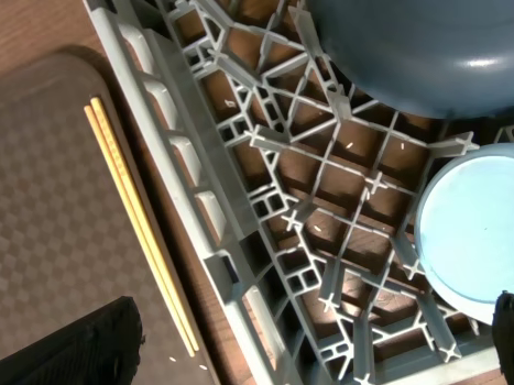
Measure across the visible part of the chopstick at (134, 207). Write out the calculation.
True span ~ 24.3 cm
Endpoints: (90, 100), (194, 353)
Span in the image = sqrt((194 - 90)**2 + (353 - 100)**2) = 274 px
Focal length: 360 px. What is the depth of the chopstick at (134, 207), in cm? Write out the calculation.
Depth = focal length * true span / span in the image = 360 * 24.3 / 274 = 31.9 cm
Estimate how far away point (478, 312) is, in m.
0.199
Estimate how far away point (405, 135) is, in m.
0.273
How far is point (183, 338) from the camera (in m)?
0.322
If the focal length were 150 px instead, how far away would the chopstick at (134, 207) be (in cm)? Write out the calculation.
Depth = focal length * true span / span in the image = 150 * 24.3 / 274 = 13.3 cm
